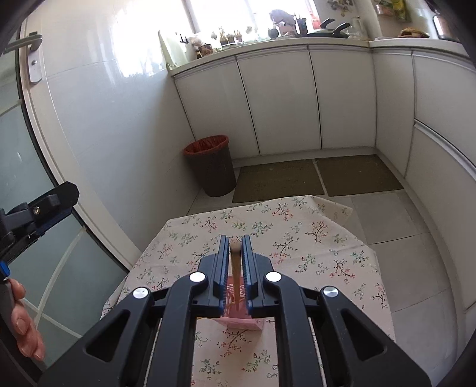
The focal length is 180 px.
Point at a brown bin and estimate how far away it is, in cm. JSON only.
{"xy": [208, 157], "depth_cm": 91.2}
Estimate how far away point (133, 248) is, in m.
0.49
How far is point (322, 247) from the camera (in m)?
0.36
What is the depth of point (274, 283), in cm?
7.3
